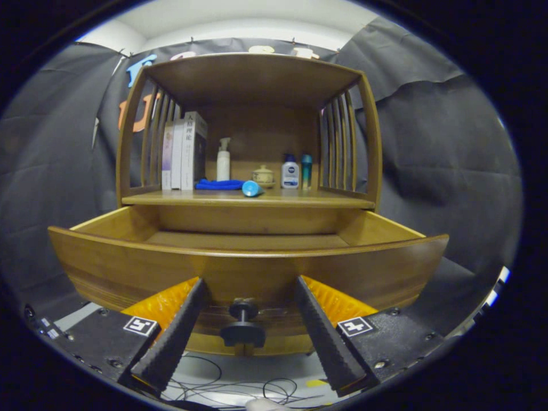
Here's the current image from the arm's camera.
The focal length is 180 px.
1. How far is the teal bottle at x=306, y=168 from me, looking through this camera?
Roughly 64.8 cm.
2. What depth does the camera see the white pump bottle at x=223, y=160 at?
Roughly 57.8 cm.
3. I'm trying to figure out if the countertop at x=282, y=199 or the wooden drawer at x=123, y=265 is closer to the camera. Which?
The wooden drawer.
